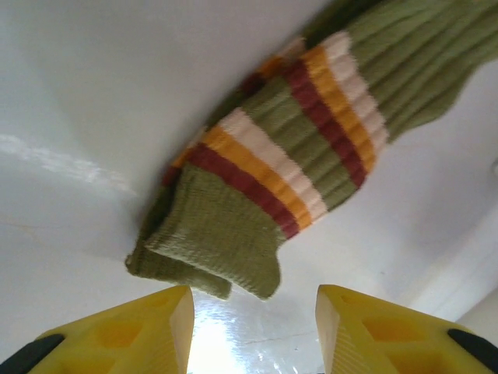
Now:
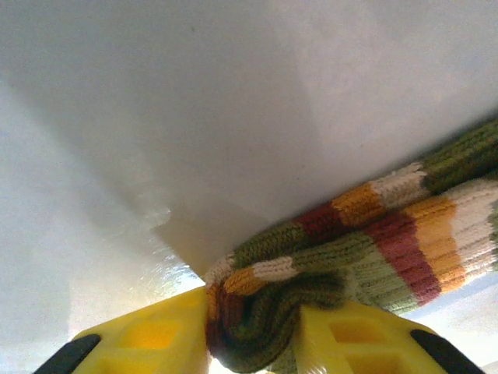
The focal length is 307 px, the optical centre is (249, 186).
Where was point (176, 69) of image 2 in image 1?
out of view
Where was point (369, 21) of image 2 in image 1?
out of view
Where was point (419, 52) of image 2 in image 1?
out of view
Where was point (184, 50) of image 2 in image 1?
out of view
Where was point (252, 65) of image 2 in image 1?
out of view
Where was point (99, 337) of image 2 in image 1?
on the gripper
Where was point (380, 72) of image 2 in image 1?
out of view
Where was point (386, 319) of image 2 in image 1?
on the gripper
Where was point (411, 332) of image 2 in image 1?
on the gripper
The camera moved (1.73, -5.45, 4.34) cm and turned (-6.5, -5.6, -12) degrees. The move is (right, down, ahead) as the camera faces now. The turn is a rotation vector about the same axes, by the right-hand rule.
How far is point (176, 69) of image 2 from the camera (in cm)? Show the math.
Match in image 1: out of view, so can't triangulate
Estimated depth: about 4.2 cm
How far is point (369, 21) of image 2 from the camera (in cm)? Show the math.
Match in image 1: out of view, so can't triangulate
Estimated depth: about 4.3 cm
